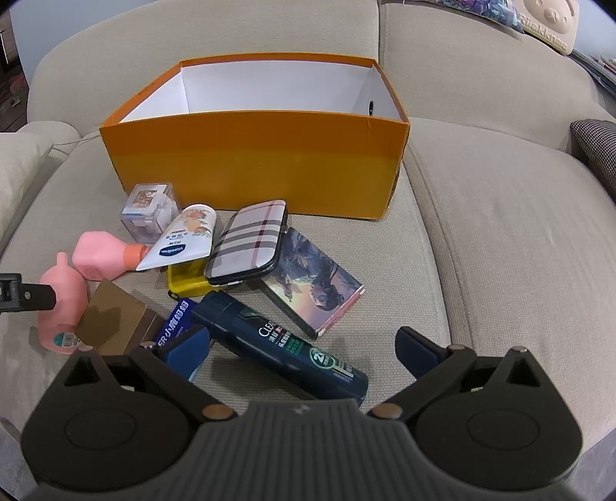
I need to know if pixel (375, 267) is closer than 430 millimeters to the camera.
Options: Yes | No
Yes
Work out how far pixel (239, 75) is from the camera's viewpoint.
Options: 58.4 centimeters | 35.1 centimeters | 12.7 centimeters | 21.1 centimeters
35.1 centimeters
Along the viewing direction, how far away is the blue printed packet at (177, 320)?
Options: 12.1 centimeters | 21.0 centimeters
21.0 centimeters
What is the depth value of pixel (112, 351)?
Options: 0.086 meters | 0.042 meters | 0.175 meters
0.175 meters
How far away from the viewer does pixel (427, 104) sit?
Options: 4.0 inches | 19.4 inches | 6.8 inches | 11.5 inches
19.4 inches
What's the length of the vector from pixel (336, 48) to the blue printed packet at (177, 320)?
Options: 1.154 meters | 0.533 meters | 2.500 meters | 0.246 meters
0.533 meters
